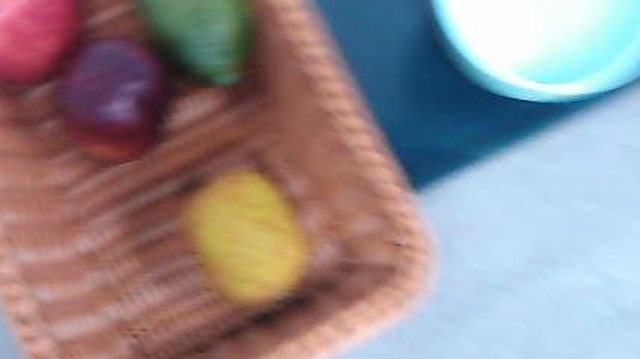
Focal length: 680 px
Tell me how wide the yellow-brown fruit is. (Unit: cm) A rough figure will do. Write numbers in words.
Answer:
Five centimetres
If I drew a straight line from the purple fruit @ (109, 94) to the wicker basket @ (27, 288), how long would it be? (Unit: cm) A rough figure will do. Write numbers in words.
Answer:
Ten centimetres
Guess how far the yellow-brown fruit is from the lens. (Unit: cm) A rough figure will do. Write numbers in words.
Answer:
Thirty-three centimetres
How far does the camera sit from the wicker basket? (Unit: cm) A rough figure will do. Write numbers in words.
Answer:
Thirty-three centimetres
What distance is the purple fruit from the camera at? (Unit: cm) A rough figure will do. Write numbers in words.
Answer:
Thirty-four centimetres
